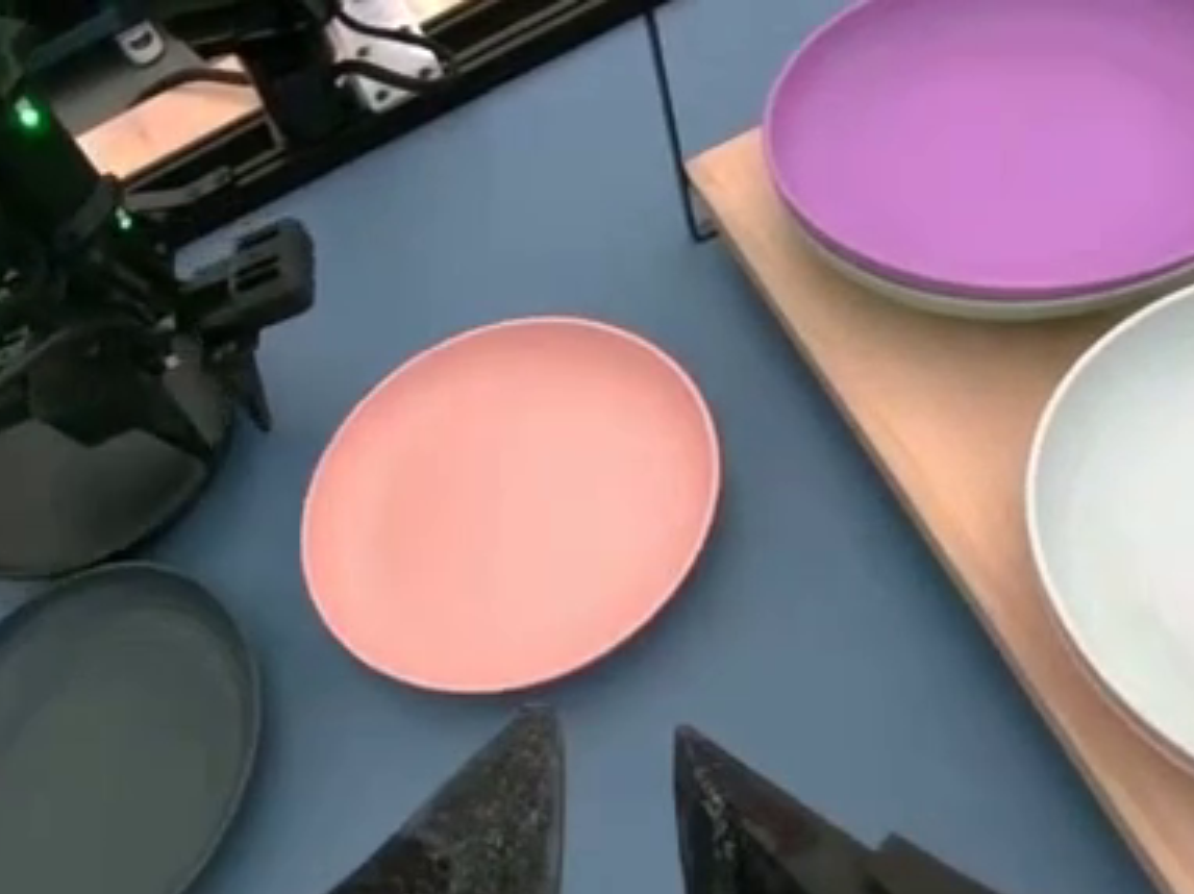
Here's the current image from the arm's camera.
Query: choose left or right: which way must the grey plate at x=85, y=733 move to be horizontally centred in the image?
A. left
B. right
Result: B. right
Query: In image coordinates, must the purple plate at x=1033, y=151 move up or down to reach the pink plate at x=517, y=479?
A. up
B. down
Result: B. down
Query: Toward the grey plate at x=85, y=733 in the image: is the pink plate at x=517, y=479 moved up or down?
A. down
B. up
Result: A. down
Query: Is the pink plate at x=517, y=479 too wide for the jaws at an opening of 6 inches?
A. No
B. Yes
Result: B. Yes
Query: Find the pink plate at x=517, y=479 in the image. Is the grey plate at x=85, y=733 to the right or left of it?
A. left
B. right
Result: A. left
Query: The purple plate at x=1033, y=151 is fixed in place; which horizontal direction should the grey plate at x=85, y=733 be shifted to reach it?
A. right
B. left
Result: A. right
